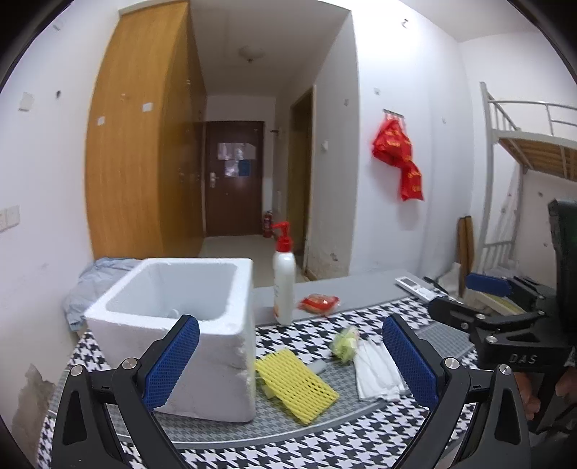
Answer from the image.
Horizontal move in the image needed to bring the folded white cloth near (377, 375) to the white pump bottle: left.
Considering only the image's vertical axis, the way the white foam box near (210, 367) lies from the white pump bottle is down.
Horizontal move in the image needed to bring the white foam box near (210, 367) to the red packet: right.
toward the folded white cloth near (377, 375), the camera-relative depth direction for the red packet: closer
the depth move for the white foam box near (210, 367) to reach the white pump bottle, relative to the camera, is farther
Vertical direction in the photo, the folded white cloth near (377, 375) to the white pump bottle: up.
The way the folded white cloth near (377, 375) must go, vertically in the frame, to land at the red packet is up.
